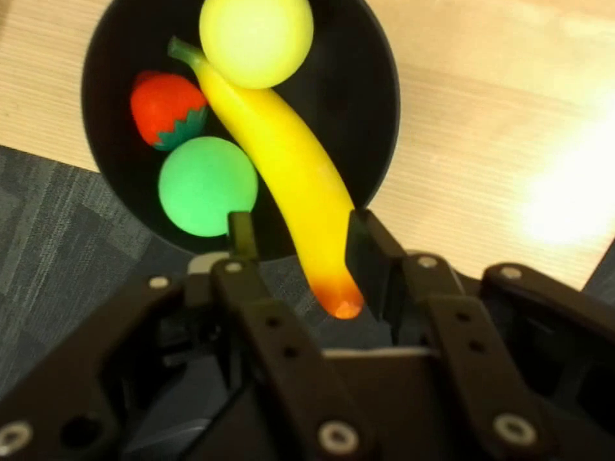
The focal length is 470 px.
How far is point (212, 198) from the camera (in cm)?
27.4
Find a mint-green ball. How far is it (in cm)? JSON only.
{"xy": [207, 184], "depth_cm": 27.3}
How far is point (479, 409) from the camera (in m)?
0.08
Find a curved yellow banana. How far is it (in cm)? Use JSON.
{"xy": [295, 157], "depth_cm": 24.9}
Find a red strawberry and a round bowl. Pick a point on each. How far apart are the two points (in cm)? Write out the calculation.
Red strawberry: pixel (162, 102), depth: about 28.7 cm
Round bowl: pixel (357, 119), depth: about 27.8 cm
Difference in the image plane: about 11.7 cm
Depth difference = 28.7 - 27.8 = 0.9 cm
Total distance = sqrt(difference in the image plane^2 + depth difference^2) = sqrt(11.7^2 + 0.9^2) = 11.7 cm
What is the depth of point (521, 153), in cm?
28.4
